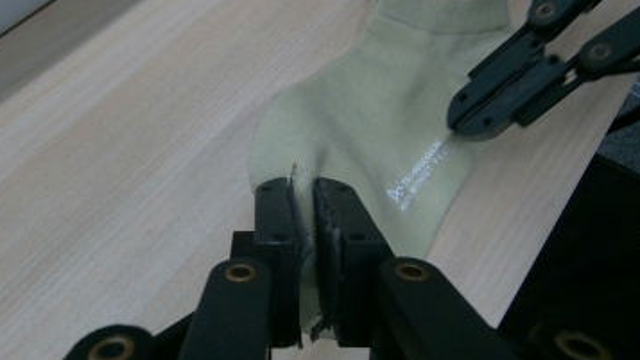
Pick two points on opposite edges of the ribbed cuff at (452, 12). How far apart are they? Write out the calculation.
True size ≈ 6.8 cm
Edges: (377, 6), (507, 17)
Apparent size = √((507 − 377)² + (17 − 6)²) = 130 px
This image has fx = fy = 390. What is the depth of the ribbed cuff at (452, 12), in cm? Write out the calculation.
Distance from the camera = focal length × true size / apparent size = 390 × 6.8 / 130 = 20.4 cm
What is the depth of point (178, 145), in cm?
17.2
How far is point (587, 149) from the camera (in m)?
0.183
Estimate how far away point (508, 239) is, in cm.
16.4
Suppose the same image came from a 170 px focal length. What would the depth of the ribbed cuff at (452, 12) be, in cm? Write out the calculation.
Distance from the camera = focal length × true size / apparent size = 170 × 6.8 / 130 = 8.9 cm
